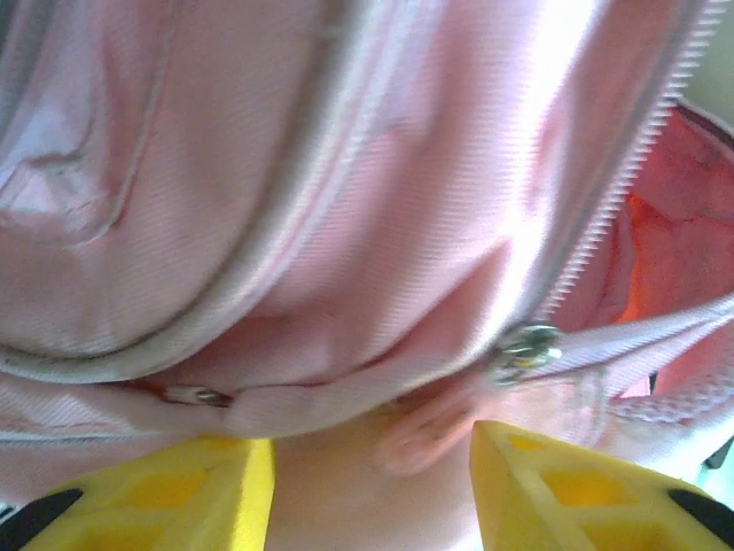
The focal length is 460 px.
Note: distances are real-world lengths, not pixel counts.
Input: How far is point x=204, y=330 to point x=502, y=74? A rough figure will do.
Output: around 6 cm
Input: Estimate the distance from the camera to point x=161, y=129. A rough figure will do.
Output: around 7 cm
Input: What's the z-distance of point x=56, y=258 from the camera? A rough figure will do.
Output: around 7 cm
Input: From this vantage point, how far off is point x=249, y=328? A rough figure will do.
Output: around 8 cm
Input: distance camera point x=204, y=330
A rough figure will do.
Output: around 7 cm
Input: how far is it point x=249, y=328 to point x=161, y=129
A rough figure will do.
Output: around 3 cm
